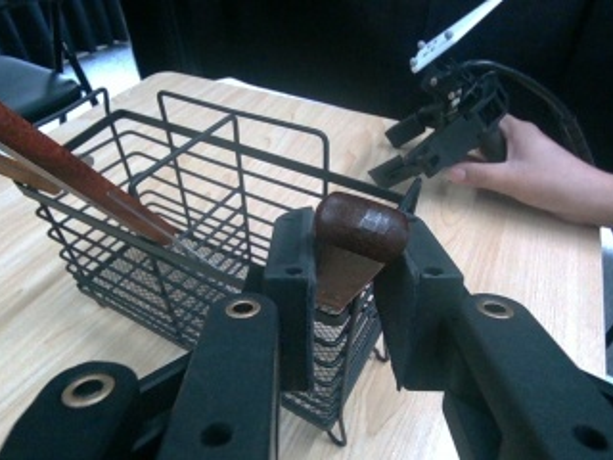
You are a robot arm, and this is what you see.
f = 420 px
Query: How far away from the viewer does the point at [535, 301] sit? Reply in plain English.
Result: The distance from the camera to the point at [535, 301] is 0.314 m.
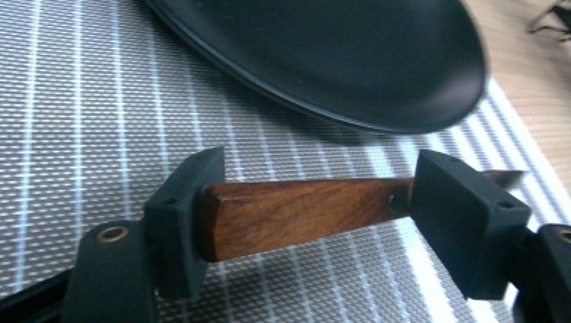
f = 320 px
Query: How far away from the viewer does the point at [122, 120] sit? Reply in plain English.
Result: The distance from the camera to the point at [122, 120] is 0.112 m.
